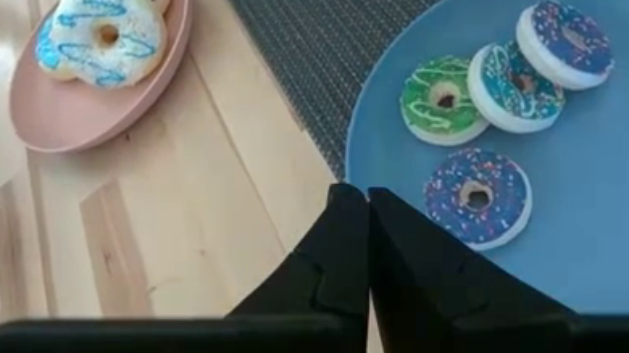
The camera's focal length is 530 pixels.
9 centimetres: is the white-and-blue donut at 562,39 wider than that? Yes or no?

No

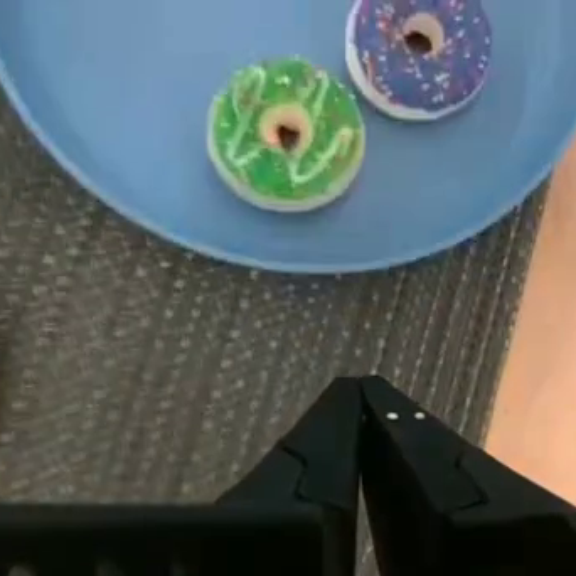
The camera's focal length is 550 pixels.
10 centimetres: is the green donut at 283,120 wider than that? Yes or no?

No

